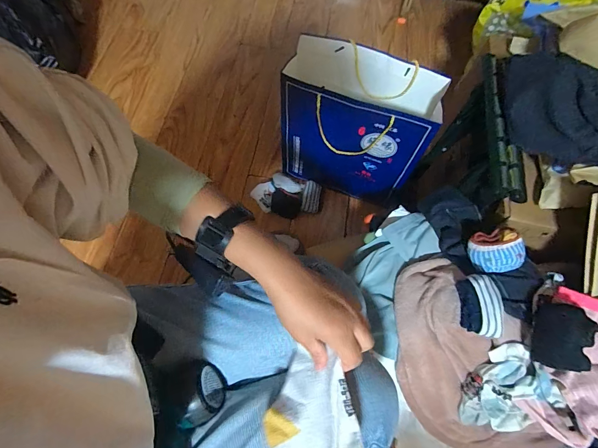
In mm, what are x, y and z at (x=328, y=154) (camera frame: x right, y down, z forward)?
(72, -169, 786)

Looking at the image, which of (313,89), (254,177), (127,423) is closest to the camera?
(127,423)

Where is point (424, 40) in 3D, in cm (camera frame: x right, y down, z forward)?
(47.0, -69.1, 122.8)

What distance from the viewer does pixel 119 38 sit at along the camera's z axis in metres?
1.145

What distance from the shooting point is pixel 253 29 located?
116.4 cm

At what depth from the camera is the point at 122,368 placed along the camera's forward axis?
0.242 metres

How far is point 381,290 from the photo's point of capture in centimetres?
58.8

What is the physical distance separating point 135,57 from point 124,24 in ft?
0.577

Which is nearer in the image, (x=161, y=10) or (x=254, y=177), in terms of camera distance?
(x=254, y=177)

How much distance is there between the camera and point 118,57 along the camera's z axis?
1.103 meters

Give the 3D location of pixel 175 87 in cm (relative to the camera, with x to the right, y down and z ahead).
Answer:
(-40.7, -44.8, 107.2)

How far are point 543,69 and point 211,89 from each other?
0.903 metres

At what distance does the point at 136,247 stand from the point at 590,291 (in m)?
0.932

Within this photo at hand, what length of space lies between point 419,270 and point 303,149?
0.412 m

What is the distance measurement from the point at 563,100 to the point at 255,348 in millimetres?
561

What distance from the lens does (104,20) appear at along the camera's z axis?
1.203 meters

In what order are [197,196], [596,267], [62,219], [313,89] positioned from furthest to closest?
[313,89]
[596,267]
[197,196]
[62,219]

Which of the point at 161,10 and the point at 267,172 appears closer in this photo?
the point at 267,172

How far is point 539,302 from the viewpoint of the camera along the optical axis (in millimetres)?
506

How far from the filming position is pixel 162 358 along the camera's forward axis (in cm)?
41.8

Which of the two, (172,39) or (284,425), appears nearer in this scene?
(284,425)

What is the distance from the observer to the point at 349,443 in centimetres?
32.6

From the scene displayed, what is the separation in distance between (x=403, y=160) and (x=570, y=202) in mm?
302
